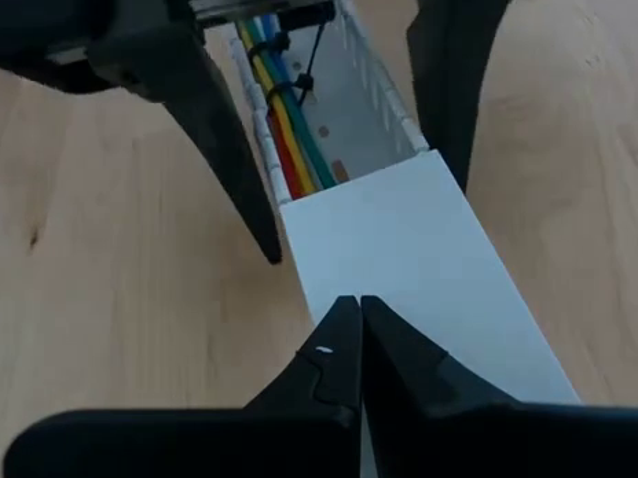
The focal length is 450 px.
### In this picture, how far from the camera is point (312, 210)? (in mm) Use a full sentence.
Looking through the camera, point (312, 210) is about 129 mm away.

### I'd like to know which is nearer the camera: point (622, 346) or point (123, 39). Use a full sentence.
Looking at point (622, 346) and point (123, 39), what sits nearer the lens is point (123, 39).

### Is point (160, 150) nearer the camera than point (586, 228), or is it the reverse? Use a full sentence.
For point (160, 150) versus point (586, 228), closer to the camera is point (586, 228).

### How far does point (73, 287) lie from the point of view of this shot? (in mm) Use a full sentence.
The estimated depth of point (73, 287) from the camera is 216 mm.

